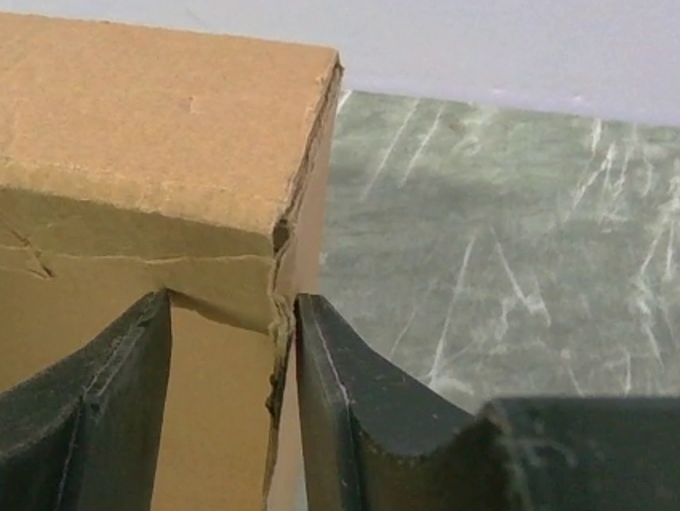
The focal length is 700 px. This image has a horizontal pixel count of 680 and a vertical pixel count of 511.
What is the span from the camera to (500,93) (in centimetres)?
46.5

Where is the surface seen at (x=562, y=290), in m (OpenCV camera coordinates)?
(0.121, 0.019, 0.402)

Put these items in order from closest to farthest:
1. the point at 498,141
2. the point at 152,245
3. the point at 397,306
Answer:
the point at 152,245, the point at 397,306, the point at 498,141

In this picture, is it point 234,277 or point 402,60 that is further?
point 402,60

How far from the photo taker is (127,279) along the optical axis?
140 mm

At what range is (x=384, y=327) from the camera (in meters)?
0.39

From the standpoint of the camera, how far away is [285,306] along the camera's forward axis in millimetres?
136

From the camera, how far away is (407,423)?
0.260 feet

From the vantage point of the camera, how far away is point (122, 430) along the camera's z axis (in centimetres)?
9.5

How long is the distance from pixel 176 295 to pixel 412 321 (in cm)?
25.8

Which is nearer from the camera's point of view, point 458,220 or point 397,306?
point 397,306

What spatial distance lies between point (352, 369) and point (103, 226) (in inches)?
2.22

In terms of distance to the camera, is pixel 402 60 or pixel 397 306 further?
pixel 402 60

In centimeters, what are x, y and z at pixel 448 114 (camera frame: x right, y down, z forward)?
(7.0, -9.3, 46.5)

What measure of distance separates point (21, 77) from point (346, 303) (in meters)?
0.27

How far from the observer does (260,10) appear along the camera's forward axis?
43.5 centimetres

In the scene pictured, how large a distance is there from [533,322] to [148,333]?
0.31m

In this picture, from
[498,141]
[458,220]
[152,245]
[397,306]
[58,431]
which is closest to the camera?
[58,431]

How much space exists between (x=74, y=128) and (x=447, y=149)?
1.137 feet

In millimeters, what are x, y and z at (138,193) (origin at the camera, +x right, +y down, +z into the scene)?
(-35, -11, 118)

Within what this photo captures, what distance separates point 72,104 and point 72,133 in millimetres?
11

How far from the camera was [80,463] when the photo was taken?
73 mm

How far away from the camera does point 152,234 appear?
12.4 cm
